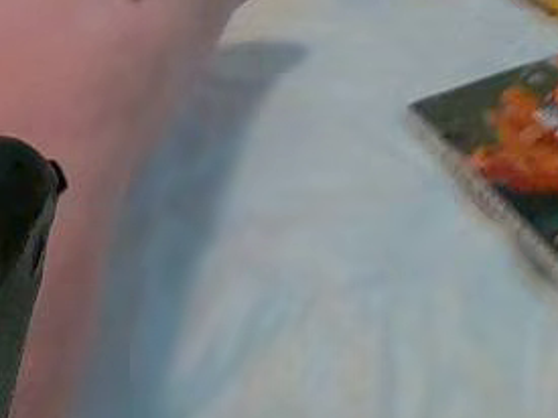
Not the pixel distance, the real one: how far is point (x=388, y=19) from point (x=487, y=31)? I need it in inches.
2.4
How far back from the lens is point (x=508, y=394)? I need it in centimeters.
31.3
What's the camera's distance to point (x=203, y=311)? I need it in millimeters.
333
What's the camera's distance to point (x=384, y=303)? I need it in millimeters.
340
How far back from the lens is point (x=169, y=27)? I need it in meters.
0.298
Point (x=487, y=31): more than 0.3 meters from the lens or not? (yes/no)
yes
